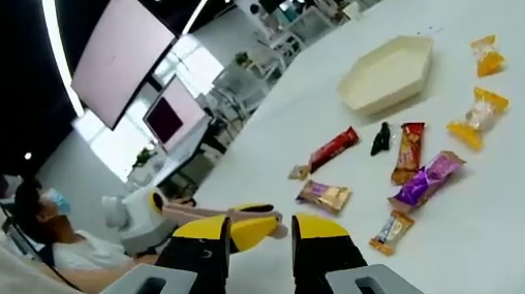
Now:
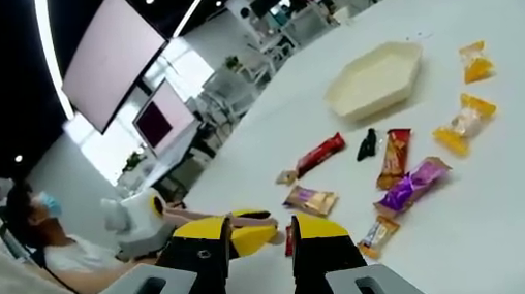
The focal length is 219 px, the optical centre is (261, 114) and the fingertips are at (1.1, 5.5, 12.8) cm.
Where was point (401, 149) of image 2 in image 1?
[415, 142]
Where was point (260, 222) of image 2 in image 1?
[262, 215]
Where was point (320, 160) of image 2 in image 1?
[334, 154]
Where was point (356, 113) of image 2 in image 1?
[369, 107]
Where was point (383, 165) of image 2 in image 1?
[398, 159]
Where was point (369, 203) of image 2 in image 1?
[383, 198]
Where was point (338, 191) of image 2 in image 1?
[352, 186]
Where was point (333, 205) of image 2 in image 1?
[346, 201]
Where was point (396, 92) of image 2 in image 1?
[409, 86]
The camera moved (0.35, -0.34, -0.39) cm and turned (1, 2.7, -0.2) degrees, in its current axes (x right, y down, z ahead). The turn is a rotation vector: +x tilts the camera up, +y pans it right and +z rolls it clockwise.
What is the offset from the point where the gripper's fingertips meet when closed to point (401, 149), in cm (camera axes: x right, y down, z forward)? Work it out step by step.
Match in image 1: (415, 142)
Lens distortion: too large to triangulate
Depth ≈ 21.3 cm
Right of the camera ≈ 16.1 cm
Down from the camera ≈ 4.0 cm
From the fingertips = (right, down, depth) - fingertips = (16.1, 4.0, 21.3) - (1.1, 5.5, 12.8) = (15.0, -1.5, 8.5) cm
Between the fingers? no
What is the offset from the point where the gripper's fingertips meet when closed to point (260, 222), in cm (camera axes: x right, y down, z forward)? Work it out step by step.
Match in image 1: (262, 215)
Lens distortion: small
Without the rotation = (262, 215) rotated by (-1, -2.7, 0.2) degrees = (251, 220)
Disparity in x = 251 - 260 = -9 px, too small to triangulate
Depth ≈ 24.4 cm
Right of the camera ≈ -0.1 cm
Down from the camera ≈ 13.2 cm
From the fingertips = (right, down, depth) - fingertips = (-0.1, 13.2, 24.4) - (1.1, 5.5, 12.8) = (-1.2, 7.7, 11.6) cm
Between the fingers? no
